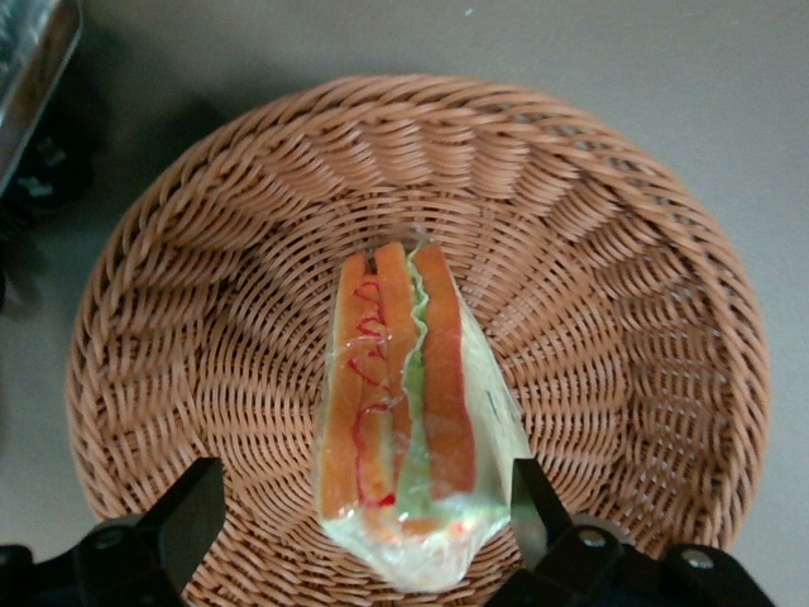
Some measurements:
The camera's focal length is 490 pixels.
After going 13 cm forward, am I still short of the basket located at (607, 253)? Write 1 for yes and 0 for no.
0

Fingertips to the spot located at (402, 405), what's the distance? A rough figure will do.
3 cm.

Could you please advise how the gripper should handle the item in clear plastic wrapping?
Grip it gently around its sides, so that it isn't squashed and the wrapping doesn't tear.

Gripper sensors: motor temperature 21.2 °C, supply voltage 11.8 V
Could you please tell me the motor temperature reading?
The motor temperature reading is 21.2 °C.

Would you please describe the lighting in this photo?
The lighting is rather dim and soft, with a darker shadowy area at the upper left.

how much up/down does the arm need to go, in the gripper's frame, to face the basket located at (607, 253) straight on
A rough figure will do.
Up: 7 cm.

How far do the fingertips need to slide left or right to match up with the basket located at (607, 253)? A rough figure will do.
Right: 10 cm.

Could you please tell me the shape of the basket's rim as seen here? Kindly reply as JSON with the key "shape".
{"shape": "round"}

